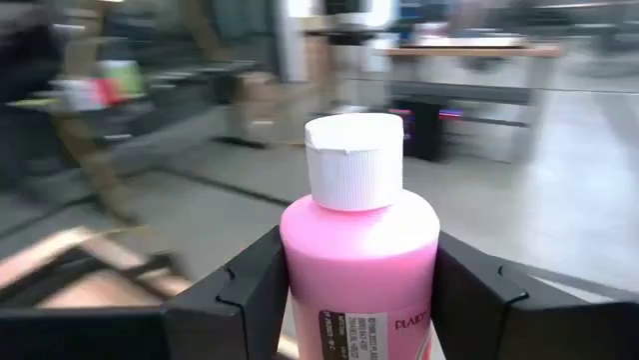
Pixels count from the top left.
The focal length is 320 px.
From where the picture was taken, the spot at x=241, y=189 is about 8.3 feet away.
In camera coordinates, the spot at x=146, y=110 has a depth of 10.1 feet.
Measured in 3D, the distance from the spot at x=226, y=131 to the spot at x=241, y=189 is 4.4 feet.
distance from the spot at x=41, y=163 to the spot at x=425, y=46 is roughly 11.4 feet
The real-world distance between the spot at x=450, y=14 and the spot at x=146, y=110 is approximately 9.6 feet.
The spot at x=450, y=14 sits 9.1 feet from the camera.
